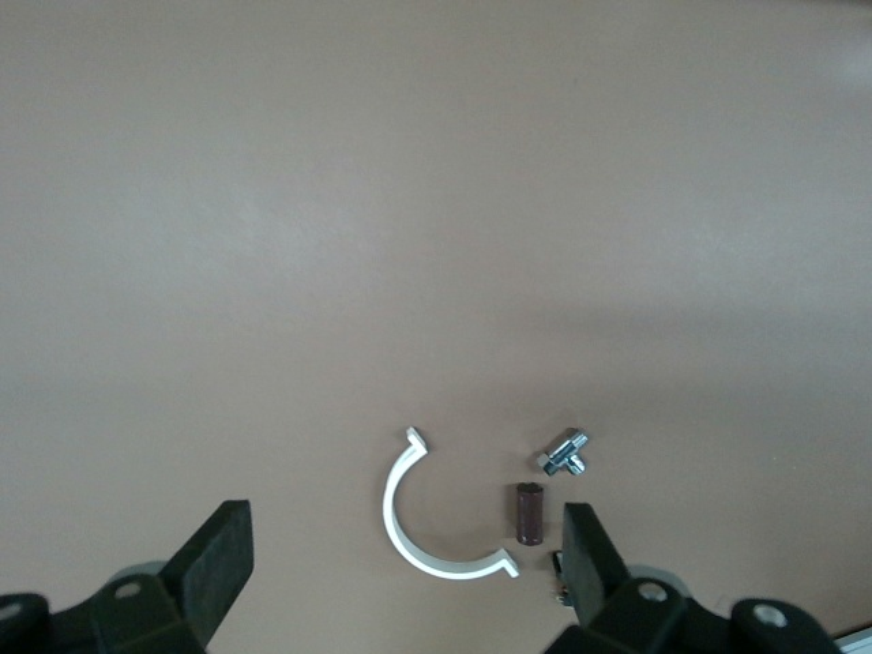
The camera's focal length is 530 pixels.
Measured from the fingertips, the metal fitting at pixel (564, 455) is 43.4 cm away.
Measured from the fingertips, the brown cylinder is 43.3 cm away.
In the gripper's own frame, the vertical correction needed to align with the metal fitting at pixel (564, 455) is 10.5 cm down.
